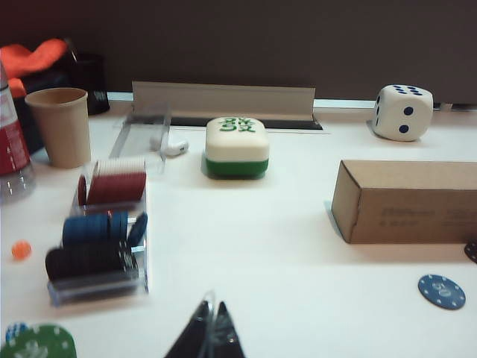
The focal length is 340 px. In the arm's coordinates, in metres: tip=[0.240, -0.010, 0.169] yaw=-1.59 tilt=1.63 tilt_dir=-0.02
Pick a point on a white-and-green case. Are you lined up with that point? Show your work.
White-and-green case: pixel (237, 146)
Going straight down, the gripper lands: below the picture
Offset right in the picture ≈ -0.004 m
Offset up in the picture ≈ 0.347 m
Picture right, in the arm's axes = (cos(yaw), sin(yaw)) = (cos(-1.59), sin(-1.59)) = (-0.019, -1.000)
Picture up, in the arm's axes = (-sin(yaw), cos(yaw)) = (1.000, -0.019)
Move = offset right * picture right + offset up * picture up = -0.004 * (-0.019, -1.000) + 0.347 * (1.000, -0.019) = (0.347, -0.003) m
New position = tip + move = (0.240, -0.010) + (0.347, -0.003) = (0.587, -0.013) m
Length of the move = sqrt(0.347^2 + (-0.003)^2) = 0.347 m
Lined up (within 0.02 m)? 0.347 >= 0.02, so no
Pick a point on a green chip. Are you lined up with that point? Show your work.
Green chip: pixel (37, 343)
Going straight down, the gripper lands: below the picture
Offset right in the picture ≈ -0.137 m
Offset up in the picture ≈ 0.094 m
Picture right, in the arm's axes = (cos(yaw), sin(yaw)) = (cos(-1.59), sin(-1.59)) = (-0.019, -1.000)
Picture up, in the arm's axes = (-sin(yaw), cos(yaw)) = (1.000, -0.019)
Move = offset right * picture right + offset up * picture up = -0.137 * (-0.019, -1.000) + 0.094 * (1.000, -0.019) = (0.097, 0.135) m
New position = tip + move = (0.240, -0.010) + (0.097, 0.135) = (0.337, 0.125) m
Length of the move = sqrt(0.097^2 + 0.135^2) = 0.166 m
Lined up (within 0.02 m)? 0.166 >= 0.02, so no
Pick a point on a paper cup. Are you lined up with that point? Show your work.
Paper cup: pixel (63, 125)
Going straight down, the gripper lands: below the picture
Offset right in the picture ≈ -0.230 m
Offset up in the picture ≈ 0.360 m
Picture right, in the arm's axes = (cos(yaw), sin(yaw)) = (cos(-1.59), sin(-1.59)) = (-0.019, -1.000)
Picture up, in the arm's axes = (-sin(yaw), cos(yaw)) = (1.000, -0.019)
Move = offset right * picture right + offset up * picture up = -0.230 * (-0.019, -1.000) + 0.360 * (1.000, -0.019) = (0.364, 0.223) m
New position = tip + move = (0.240, -0.010) + (0.364, 0.223) = (0.604, 0.213) m
Length of the move = sqrt(0.364^2 + 0.223^2) = 0.427 m
Lined up (within 0.02 m)? 0.427 >= 0.02, so no
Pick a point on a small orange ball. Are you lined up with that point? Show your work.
Small orange ball: pixel (21, 249)
Going straight down, the gripper lands: below the picture
Offset right in the picture ≈ -0.203 m
Offset up in the picture ≈ 0.190 m
Picture right, in the arm's axes = (cos(yaw), sin(yaw)) = (cos(-1.59), sin(-1.59)) = (-0.019, -1.000)
Picture up, in the arm's axes = (-sin(yaw), cos(yaw)) = (1.000, -0.019)
Move = offset right * picture right + offset up * picture up = -0.203 * (-0.019, -1.000) + 0.190 * (1.000, -0.019) = (0.194, 0.199) m
New position = tip + move = (0.240, -0.010) + (0.194, 0.199) = (0.434, 0.189) m
Length of the move = sqrt(0.194^2 + 0.199^2) = 0.278 m
Lined up (within 0.02 m)? 0.278 >= 0.02, so no
